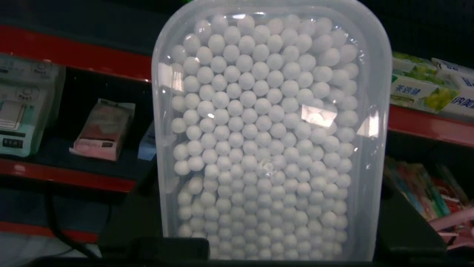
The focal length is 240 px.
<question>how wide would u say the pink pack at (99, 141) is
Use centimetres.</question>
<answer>13 cm</answer>
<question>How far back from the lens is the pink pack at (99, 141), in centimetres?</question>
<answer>68 cm</answer>
